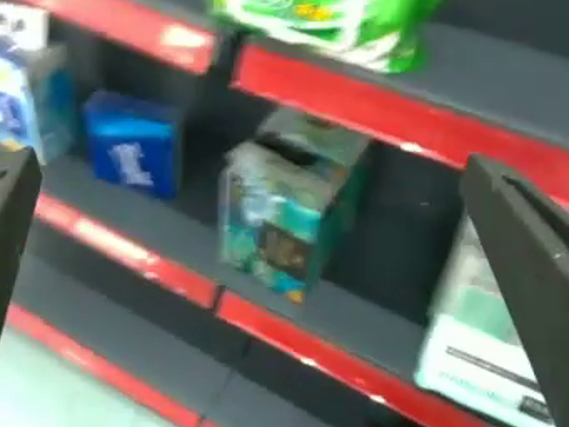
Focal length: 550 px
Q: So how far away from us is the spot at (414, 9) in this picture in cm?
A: 43.6 centimeters
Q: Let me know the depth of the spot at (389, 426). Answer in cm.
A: 104.7 centimeters
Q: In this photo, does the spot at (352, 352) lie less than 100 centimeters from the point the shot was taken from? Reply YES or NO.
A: YES
